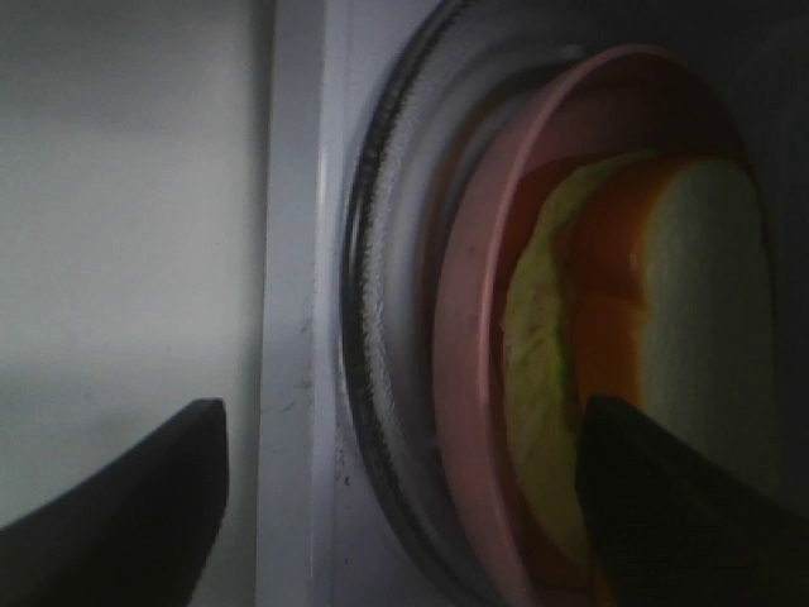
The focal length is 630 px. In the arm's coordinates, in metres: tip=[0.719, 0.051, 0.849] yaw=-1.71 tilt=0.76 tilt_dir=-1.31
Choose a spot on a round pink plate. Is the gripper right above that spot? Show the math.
Round pink plate: pixel (463, 318)
Spot straight below the gripper: (187, 360)
Offset right in the image ≈ 0.039 m
Offset up in the image ≈ 0.019 m
Image right, in the arm's axes = (cos(yaw), sin(yaw)) = (cos(-1.71), sin(-1.71)) = (-0.139, -0.990)
Image up, in the arm's axes = (-sin(yaw), cos(yaw)) = (0.990, -0.139)
Move = offset right × image right + offset up × image up = 0.039 × (-0.139, -0.990) + 0.019 × (0.990, -0.139) = (0.013, -0.041) m
Target = tip + move = (0.719, 0.051) + (0.013, -0.041) = (0.732, 0.010) m
Length of the move = √(0.013² + (-0.041)²) = 0.043 m
Lined up (within 0.02 m)? 0.043 ≥ 0.02, so no
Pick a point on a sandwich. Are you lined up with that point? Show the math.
Sandwich: pixel (708, 318)
Spot straight below the gripper: (187, 360)
Offset right in the image ≈ 0.125 m
Offset up in the image ≈ 0.014 m
Image right, in the arm's axes = (cos(yaw), sin(yaw)) = (cos(-1.71), sin(-1.71)) = (-0.139, -0.990)
Image up, in the arm's axes = (-sin(yaw), cos(yaw)) = (0.990, -0.139)
Move = offset right × image right + offset up × image up = 0.125 × (-0.139, -0.990) + 0.014 × (0.990, -0.139) = (-0.004, -0.126) m
Target = tip + move = (0.719, 0.051) + (-0.004, -0.126) = (0.715, -0.075) m
Length of the move = √((-0.004)² + (-0.126)²) = 0.126 m
Lined up (within 0.02 m)? 0.126 ≥ 0.02, so no
